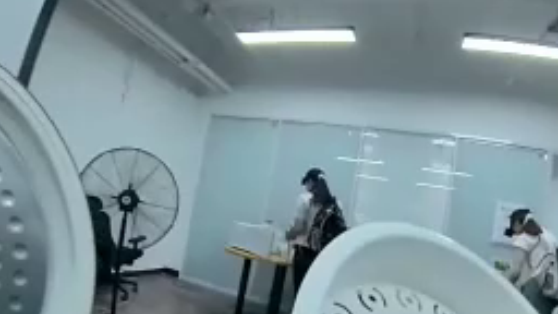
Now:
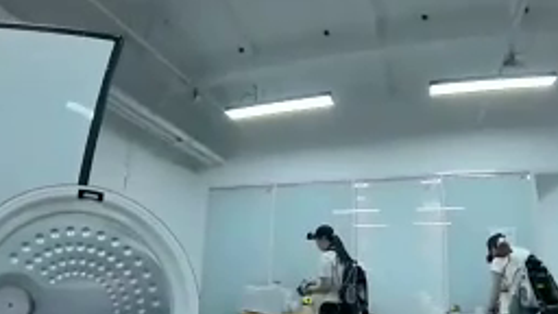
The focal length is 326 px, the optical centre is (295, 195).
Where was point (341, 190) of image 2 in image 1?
[348, 136]
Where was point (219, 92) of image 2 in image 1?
[232, 12]
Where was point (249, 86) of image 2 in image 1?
[266, 9]
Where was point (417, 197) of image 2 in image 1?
[426, 156]
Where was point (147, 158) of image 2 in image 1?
[148, 76]
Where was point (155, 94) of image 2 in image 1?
[163, 7]
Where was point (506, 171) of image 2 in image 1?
[525, 145]
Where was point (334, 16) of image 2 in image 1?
out of view
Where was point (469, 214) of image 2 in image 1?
[477, 183]
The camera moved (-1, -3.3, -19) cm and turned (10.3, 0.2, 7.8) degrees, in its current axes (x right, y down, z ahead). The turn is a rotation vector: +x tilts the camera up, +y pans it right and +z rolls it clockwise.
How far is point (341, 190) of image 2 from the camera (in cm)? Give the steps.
In image 1: (348, 136)
Lens distortion: small
With the camera's turn undone = (348, 136) rotated by (-10.3, -0.2, -7.8) degrees = (342, 189)
Parallax in x = 342 − 341 = 1 px, too small to triangulate
Depth by eye ≈ 423.7 cm
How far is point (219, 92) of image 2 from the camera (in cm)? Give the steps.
In image 1: (232, 12)
Lens distortion: too large to triangulate
Depth by eye ≈ 449.1 cm
